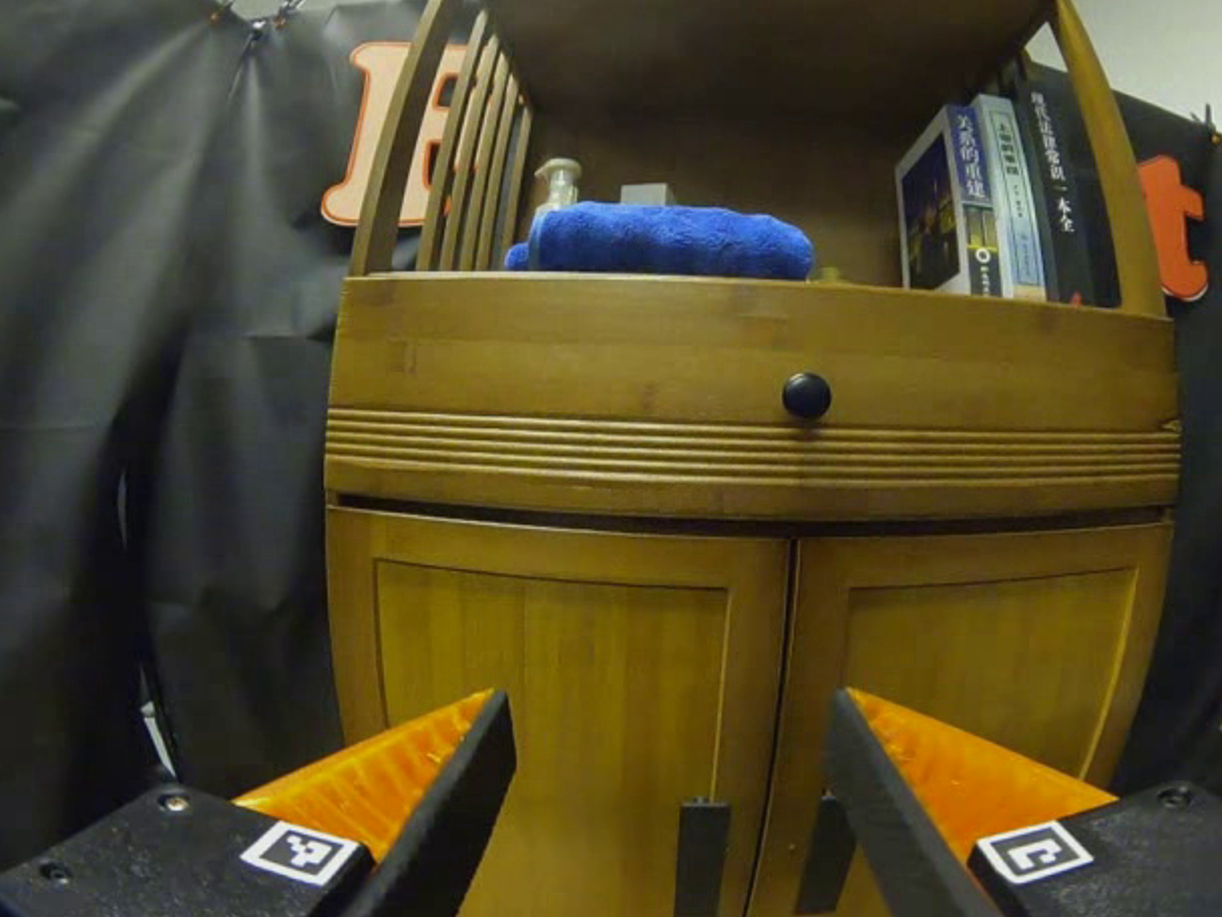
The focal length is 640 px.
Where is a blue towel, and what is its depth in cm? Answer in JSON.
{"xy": [666, 238], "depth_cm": 37.1}
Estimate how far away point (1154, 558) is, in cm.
32.1
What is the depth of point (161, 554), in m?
0.537
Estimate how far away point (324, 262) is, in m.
0.691
